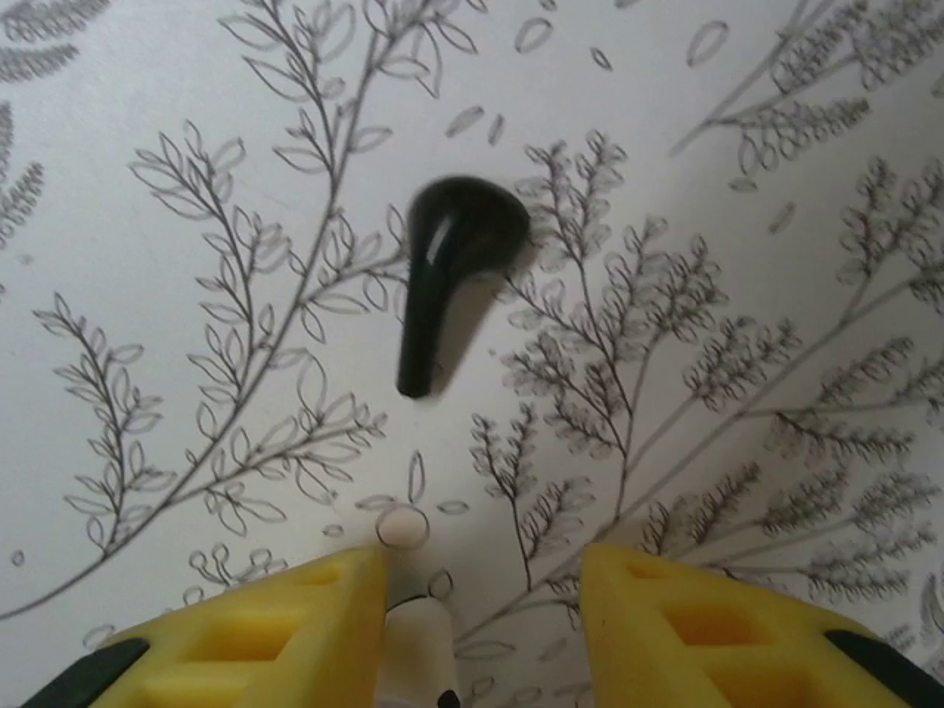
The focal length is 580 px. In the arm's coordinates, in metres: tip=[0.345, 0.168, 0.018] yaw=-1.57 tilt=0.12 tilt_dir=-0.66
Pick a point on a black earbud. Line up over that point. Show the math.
Black earbud: pixel (466, 224)
Going straight down, the gripper lands at: (479, 544)
Offset right in the image ≈ -0.001 m
Offset up in the image ≈ 0.055 m
Image right, in the arm's axes = (cos(yaw), sin(yaw)) = (cos(-1.57), sin(-1.57)) = (0.001, -1.000)
Image up, in the arm's axes = (-sin(yaw), cos(yaw)) = (1.000, 0.001)
Move = offset right × image right + offset up × image up = -0.001 × (0.001, -1.000) + 0.055 × (1.000, 0.001) = (0.055, 0.001) m
New position = tip + move = (0.345, 0.168) + (0.055, 0.001) = (0.400, 0.169) m
Distance to move = √(0.055² + 0.001²) = 0.055 m
Lined up before the move (within 0.02 m)? 0.055 ≥ 0.02, so no
